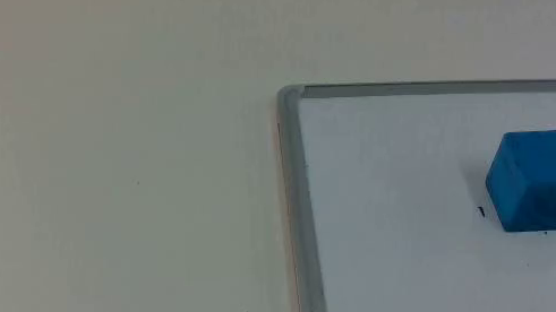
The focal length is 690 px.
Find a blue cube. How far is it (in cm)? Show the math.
Location: (524, 181)
Edge pixels: (516, 131), (516, 232)
Span in the image = 232 − 131 = 101 px
Real span ≈ 6.9 cm
Depth = focal length × real span / span in the image = 690 × 6.9 / 101 = 47.1 cm
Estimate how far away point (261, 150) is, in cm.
55.2
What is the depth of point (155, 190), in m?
0.53
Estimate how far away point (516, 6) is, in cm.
68.1
